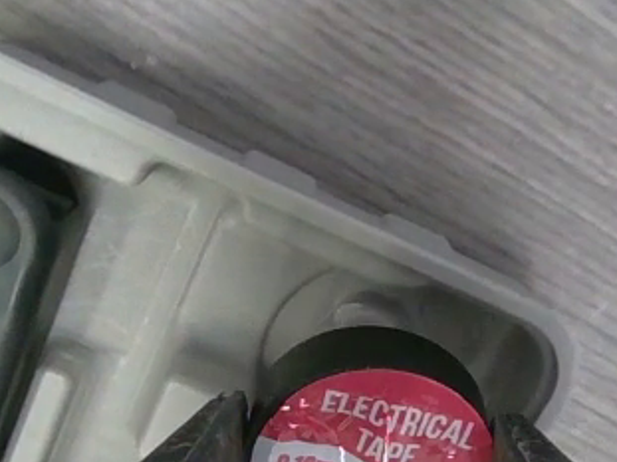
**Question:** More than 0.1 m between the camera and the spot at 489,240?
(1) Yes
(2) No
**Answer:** 1

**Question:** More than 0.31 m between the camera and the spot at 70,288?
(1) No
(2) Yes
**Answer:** 1

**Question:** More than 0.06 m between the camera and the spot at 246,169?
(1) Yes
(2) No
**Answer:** 1

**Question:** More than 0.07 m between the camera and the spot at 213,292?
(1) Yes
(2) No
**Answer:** 1

